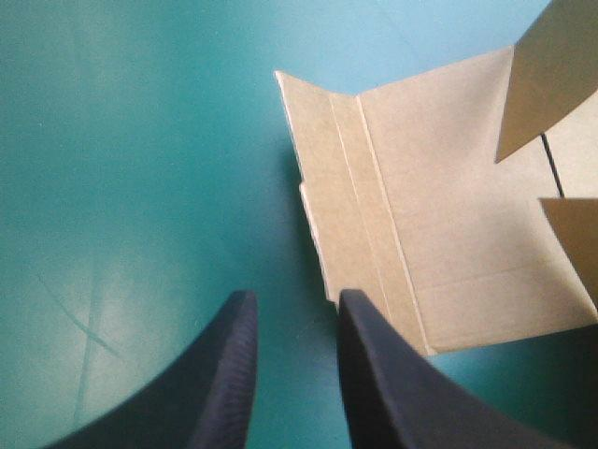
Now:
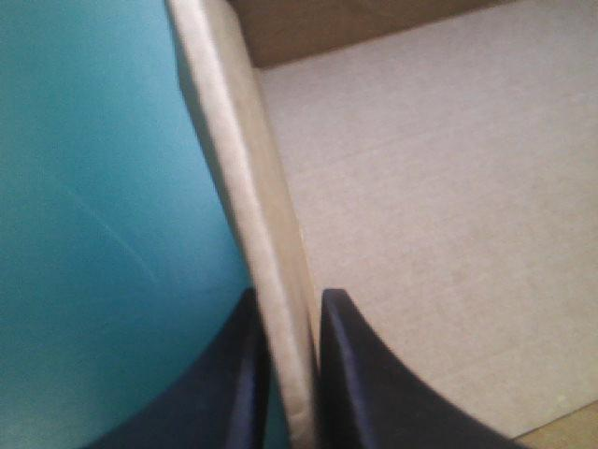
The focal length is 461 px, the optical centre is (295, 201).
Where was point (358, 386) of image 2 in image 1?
on the gripper
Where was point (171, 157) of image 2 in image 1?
out of view
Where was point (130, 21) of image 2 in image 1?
out of view
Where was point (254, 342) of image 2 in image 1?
on the gripper
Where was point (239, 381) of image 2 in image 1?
on the gripper
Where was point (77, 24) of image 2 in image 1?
out of view
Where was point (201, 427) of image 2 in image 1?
on the gripper
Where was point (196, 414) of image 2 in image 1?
on the gripper
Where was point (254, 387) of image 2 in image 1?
on the gripper
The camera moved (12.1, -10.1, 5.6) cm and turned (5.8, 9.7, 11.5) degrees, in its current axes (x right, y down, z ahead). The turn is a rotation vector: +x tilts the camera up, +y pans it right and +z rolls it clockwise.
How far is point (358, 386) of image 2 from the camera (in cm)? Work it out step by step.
In image 1: it moves with the camera, so can't triangulate
Depth by eye ≈ 7.5 cm
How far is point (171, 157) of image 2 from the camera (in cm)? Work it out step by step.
In image 1: out of view, so can't triangulate
Depth by eye ≈ 27.8 cm
